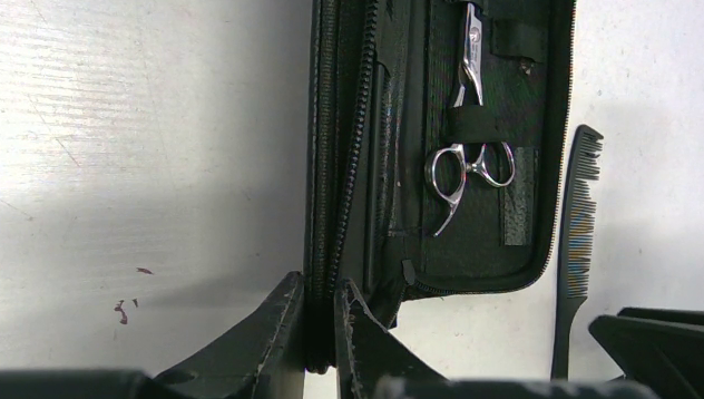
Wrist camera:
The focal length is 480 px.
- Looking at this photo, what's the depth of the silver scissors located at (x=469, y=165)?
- approx. 238 millimetres
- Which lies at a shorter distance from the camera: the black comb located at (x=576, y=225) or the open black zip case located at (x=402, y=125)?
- the open black zip case
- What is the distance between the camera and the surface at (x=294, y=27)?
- approx. 199 millimetres
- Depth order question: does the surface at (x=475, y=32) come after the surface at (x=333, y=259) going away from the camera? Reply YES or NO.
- YES
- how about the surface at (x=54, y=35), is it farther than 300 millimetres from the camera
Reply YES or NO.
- NO
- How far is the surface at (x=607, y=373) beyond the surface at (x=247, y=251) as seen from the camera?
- approx. 162 millimetres
